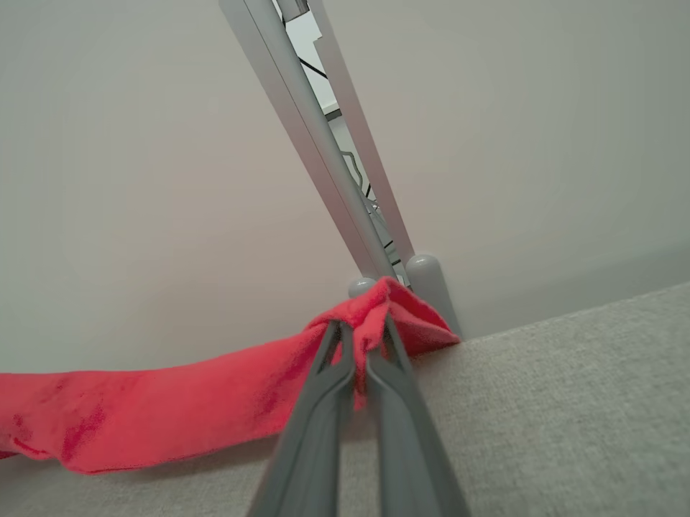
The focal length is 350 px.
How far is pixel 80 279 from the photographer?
46.7 cm

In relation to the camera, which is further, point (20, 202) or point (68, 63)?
point (20, 202)

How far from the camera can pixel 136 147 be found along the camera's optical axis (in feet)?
1.207

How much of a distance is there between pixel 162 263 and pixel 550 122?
0.438 metres

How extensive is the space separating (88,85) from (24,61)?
0.194 feet

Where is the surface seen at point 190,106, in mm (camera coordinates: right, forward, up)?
(-143, 341, 140)

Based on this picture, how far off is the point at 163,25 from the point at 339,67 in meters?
0.148

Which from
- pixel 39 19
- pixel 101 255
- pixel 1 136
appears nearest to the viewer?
pixel 39 19

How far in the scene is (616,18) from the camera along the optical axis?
0.261 meters

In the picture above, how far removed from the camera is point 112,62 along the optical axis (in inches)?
12.76

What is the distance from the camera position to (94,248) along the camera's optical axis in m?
0.440

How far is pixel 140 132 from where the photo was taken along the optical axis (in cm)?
35.9

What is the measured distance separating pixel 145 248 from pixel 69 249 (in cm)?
10.6

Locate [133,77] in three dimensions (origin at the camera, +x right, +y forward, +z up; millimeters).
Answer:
(-190, 330, 161)

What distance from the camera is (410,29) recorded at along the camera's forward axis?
0.925 ft

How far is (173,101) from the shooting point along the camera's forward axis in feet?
1.113

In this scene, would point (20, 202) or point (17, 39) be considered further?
point (20, 202)

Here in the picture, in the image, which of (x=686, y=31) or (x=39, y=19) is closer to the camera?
(x=686, y=31)

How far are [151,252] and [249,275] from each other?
12.1 centimetres

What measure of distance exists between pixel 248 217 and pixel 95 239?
7.97 inches

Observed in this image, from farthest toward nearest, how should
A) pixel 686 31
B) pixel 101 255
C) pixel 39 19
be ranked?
pixel 101 255, pixel 39 19, pixel 686 31

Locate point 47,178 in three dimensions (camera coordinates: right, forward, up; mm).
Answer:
(-327, 397, 88)

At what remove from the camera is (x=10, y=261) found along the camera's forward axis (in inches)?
18.58
